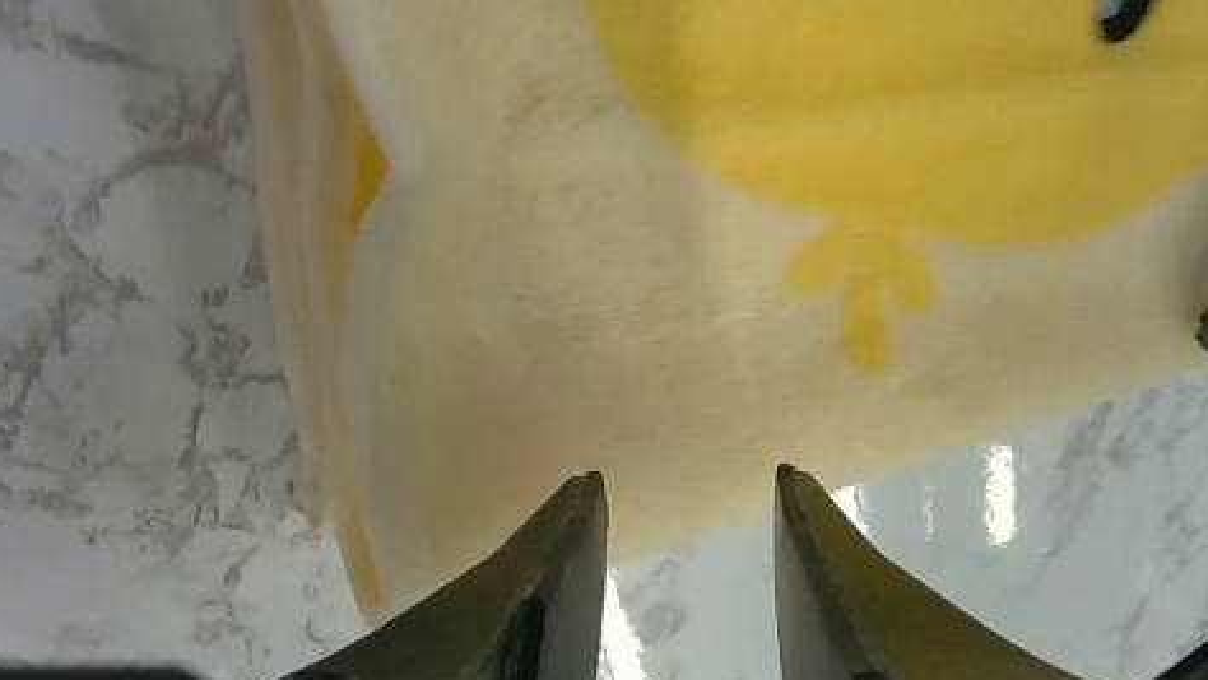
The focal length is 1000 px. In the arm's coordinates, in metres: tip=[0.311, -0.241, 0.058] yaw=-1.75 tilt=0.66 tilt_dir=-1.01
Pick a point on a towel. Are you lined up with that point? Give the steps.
Towel: at (694, 166)
Going straight down, the gripper lands at: (590, 401)
Error right in the image ≈ 0.021 m
Error up in the image ≈ 0.039 m
Image right, in the arm's axes = (cos(yaw), sin(yaw)) = (cos(-1.75), sin(-1.75)) = (-0.178, -0.984)
Image up, in the arm's axes = (-sin(yaw), cos(yaw)) = (0.984, -0.178)
Move = error right × image right + error up × image up = 0.021 × (-0.178, -0.984) + 0.039 × (0.984, -0.178) = (0.035, -0.028) m
New position = tip + move = (0.311, -0.241) + (0.035, -0.028) = (0.346, -0.269) m
Length of the move = √(0.035² + (-0.028)²) = 0.045 m
Lined up (within 0.02 m)? 0.045 ≥ 0.02, so no
